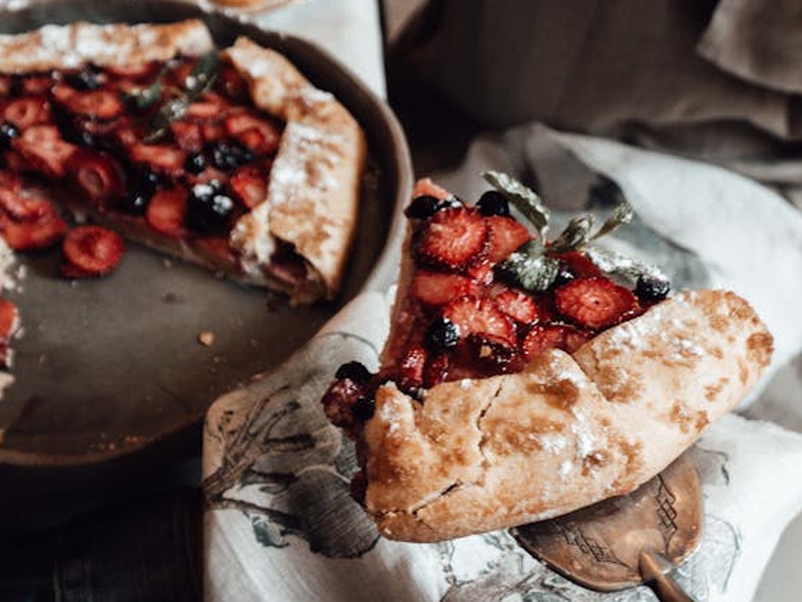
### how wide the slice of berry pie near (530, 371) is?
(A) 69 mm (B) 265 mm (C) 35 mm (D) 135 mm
(D) 135 mm

